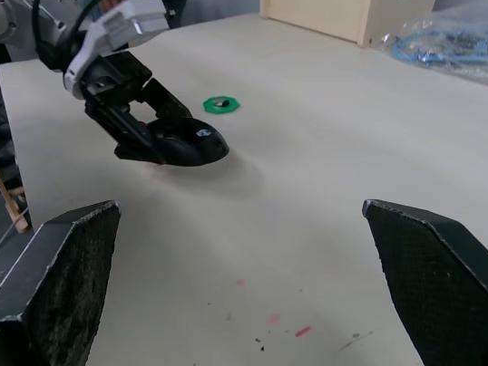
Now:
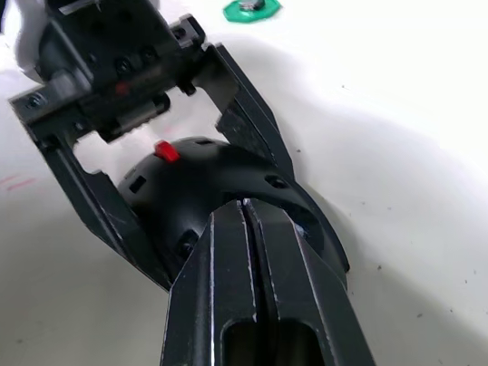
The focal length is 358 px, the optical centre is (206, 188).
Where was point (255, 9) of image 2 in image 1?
[222, 106]
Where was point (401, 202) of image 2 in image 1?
[284, 216]
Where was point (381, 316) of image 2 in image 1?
[264, 260]
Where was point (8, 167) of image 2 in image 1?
[64, 188]
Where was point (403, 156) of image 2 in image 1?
[289, 195]
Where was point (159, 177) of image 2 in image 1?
moved
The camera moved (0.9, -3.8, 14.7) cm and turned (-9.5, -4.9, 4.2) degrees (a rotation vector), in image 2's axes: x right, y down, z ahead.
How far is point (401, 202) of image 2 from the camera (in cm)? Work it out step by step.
Match in image 1: (284, 216)
Lens distortion: small
Without the rotation = (284, 216) rotated by (9.5, 4.9, -4.2) degrees = (317, 149)
Disparity in x = 317 - 401 = -84 px
Pixels from centre = 317 - 206 = 111 px
Depth = (focal length × move right - pixels from centre × move ahead) / disparity = (358 × 0.9 - 111 × 14.7) / (-84) = (322.2 - 1631.7) / (-84) = -1309.5 / (-84) = 15.6 cm
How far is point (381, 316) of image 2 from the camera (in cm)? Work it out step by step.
Match in image 1: (264, 260)
Lens distortion: small
Without the rotation = (264, 260) rotated by (9.5, 4.9, -4.2) degrees = (298, 195)
Disparity in y = 195 - 316 = -121 px
Pixels from centre = 195 - 188 = 7 px
Depth = (focal length × move down - pixels from centre × move ahead) / disparity = (358 × (-3.8) - 7 × 14.7) / (-121) = (-1360.4 - 102.9) / (-121) = -1463.3 / (-121) = 12.1 cm
